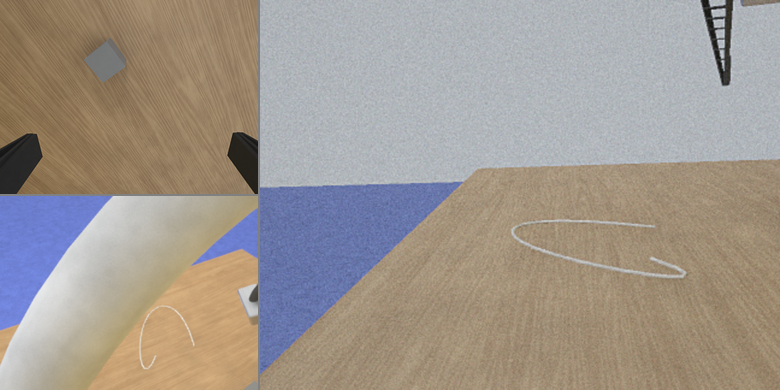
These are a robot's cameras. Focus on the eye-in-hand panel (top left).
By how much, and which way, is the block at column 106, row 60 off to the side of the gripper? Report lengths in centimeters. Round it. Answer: left by 3 centimeters
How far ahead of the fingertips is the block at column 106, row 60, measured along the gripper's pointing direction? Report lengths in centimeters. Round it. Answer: ~12 centimeters
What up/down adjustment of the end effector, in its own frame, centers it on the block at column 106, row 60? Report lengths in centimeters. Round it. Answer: up by 3 centimeters
